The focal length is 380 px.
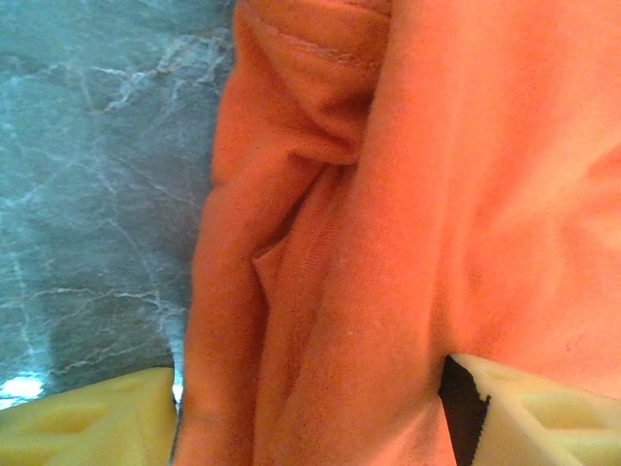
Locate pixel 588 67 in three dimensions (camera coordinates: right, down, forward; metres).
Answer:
(0.073, -0.043, 0.097)

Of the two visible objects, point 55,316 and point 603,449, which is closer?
point 603,449

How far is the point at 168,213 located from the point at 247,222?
0.058 feet

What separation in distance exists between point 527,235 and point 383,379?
0.058m

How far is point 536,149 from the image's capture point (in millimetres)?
98

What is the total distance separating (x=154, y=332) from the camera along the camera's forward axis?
9.0cm

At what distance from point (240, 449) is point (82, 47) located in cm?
9.6

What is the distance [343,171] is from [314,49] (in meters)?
0.026

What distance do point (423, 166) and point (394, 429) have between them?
60 mm

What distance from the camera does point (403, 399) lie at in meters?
0.088

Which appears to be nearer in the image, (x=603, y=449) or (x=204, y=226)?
(x=603, y=449)

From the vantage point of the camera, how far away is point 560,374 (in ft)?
0.408

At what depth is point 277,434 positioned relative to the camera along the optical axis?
0.087 metres

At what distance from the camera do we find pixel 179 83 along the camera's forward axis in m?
0.077

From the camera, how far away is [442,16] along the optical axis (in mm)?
76

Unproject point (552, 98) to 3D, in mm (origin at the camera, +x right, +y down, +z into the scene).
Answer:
(63, -35, 96)

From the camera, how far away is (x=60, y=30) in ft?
0.226

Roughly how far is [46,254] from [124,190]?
2.1 cm

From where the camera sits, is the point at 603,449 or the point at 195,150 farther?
the point at 195,150

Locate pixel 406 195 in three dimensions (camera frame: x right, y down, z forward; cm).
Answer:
(2.1, -0.8, 7.8)

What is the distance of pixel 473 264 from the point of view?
102mm
